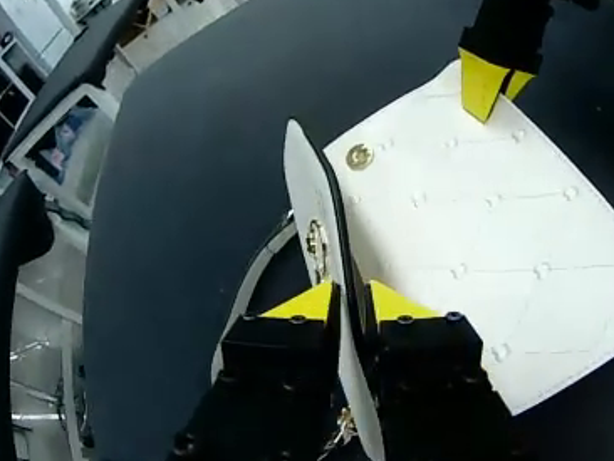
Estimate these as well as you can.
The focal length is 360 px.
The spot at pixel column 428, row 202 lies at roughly 17.8 centimeters from the camera.
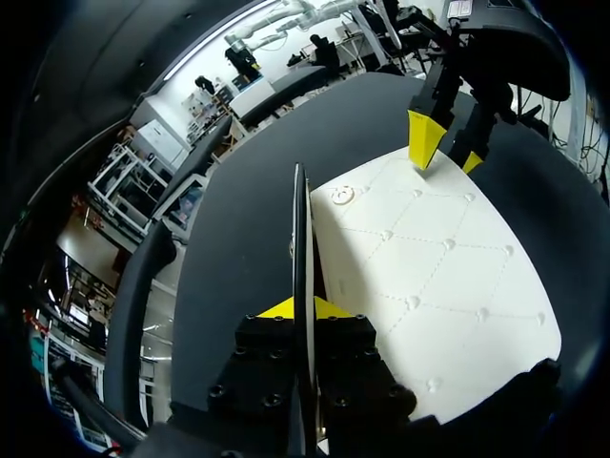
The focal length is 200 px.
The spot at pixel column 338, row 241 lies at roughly 13.9 centimeters from the camera.
